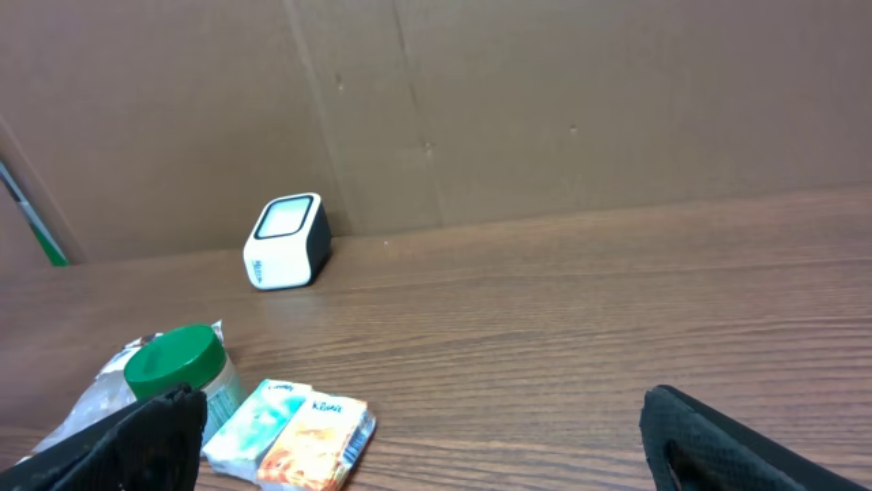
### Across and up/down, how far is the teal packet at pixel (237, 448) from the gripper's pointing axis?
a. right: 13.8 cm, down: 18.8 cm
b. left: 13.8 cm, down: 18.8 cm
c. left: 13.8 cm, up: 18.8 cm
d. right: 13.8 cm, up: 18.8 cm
b

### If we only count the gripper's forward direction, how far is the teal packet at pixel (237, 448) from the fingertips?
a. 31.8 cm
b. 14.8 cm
b

